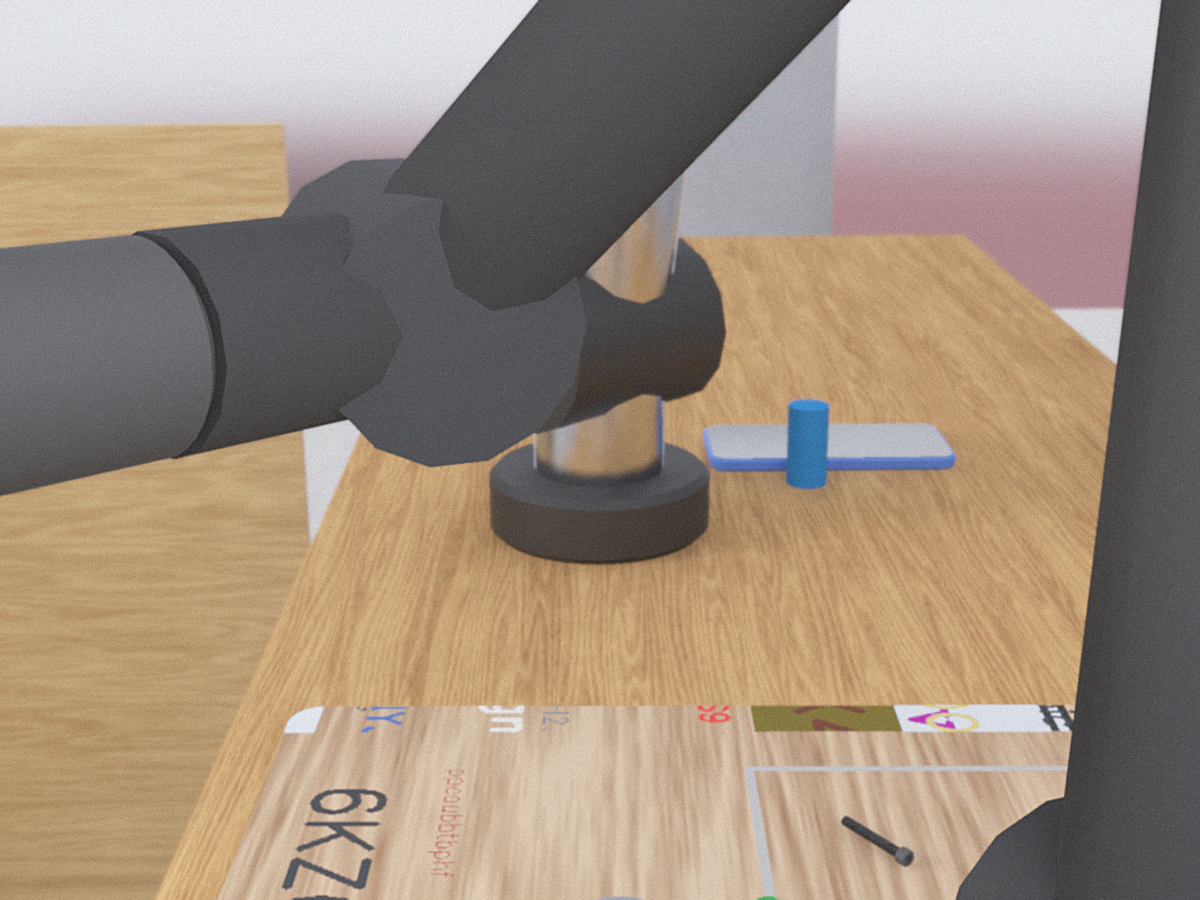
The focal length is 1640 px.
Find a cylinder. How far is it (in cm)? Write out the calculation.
Position in the image: (807, 443)
Edges: (806, 488), (809, 399)
Size in pixels = √((809 − 806)² + (488 − 399)²) = 89 px
Actual size ≈ 5.2 cm
Depth = focal length × actual size / size in pixels = 1640 × 5.2 / 89 = 95.8 cm
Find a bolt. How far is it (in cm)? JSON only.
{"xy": [884, 844], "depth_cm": 58.1}
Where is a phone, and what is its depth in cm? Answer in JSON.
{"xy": [842, 448], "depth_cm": 100.3}
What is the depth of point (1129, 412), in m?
0.284
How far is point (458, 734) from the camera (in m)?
0.670
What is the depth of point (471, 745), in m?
0.661
